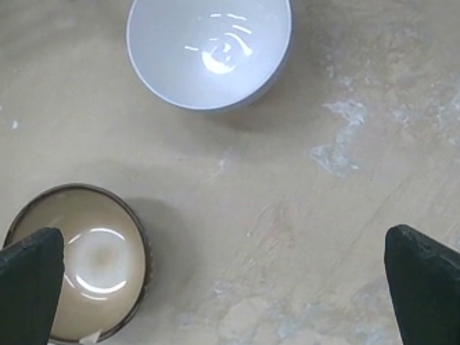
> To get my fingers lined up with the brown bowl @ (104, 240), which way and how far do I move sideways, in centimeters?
9.7 to the left
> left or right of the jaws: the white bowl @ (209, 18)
left
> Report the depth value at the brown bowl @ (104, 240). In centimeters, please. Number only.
43.6
